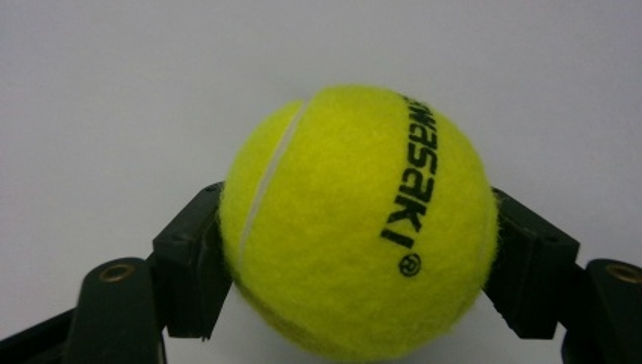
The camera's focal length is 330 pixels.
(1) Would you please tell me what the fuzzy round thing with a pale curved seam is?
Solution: It is a tennis ball.
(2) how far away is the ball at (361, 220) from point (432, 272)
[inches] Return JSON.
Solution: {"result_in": 0.7}
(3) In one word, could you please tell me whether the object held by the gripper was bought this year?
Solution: Unknown
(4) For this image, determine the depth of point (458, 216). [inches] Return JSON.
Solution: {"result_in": 2.5}
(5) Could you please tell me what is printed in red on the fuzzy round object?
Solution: The printing is black, not red.
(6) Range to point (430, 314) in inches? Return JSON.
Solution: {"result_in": 2.6}
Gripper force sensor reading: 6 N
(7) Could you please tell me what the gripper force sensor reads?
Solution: It reads 6 N.
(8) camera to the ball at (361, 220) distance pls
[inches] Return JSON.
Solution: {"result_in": 2.4}
